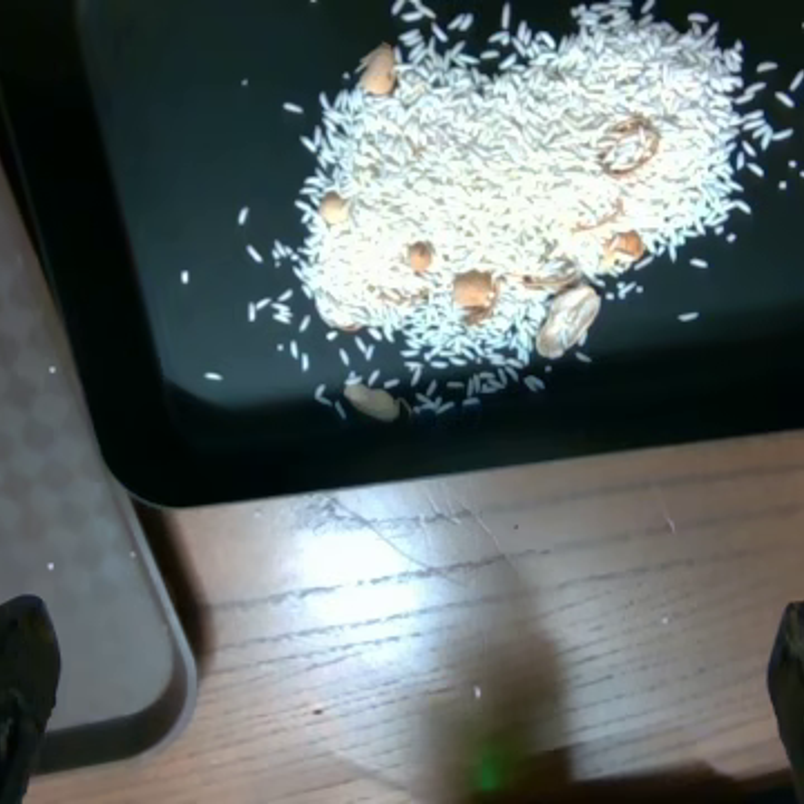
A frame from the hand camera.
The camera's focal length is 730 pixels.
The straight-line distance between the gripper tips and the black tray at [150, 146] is 214mm.
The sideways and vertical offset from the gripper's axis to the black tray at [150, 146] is 88mm to the left and 47mm up.
